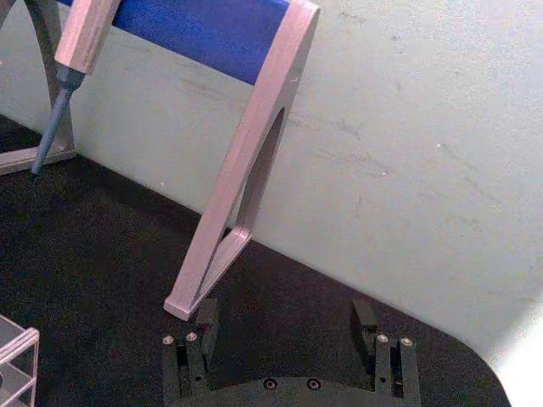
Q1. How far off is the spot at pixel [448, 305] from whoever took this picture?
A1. approx. 40.9 cm

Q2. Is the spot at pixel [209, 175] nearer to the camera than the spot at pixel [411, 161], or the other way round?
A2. the spot at pixel [411, 161]

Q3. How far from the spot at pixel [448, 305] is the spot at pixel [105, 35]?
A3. approx. 46.4 cm

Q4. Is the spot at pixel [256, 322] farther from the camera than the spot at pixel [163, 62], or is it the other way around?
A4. the spot at pixel [163, 62]

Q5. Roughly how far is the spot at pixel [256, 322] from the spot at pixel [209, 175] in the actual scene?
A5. approx. 20.9 cm

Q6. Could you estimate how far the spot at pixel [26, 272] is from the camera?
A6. approx. 28.3 cm

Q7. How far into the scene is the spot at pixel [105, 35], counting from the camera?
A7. approx. 27.3 cm

